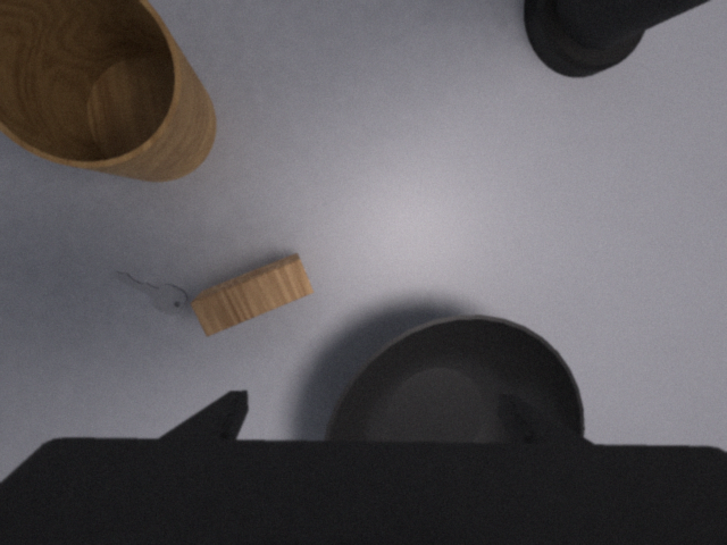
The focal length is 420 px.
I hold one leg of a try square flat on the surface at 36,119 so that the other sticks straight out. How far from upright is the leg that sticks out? 90 degrees
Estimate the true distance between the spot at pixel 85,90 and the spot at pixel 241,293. 153 mm
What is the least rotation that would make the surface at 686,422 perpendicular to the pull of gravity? 0 degrees
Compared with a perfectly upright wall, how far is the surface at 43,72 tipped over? 0 degrees
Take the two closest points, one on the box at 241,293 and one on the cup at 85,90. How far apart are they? 74 mm
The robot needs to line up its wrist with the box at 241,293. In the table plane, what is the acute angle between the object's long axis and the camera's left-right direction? 21 degrees
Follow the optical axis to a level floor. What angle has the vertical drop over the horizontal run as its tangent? 76 degrees
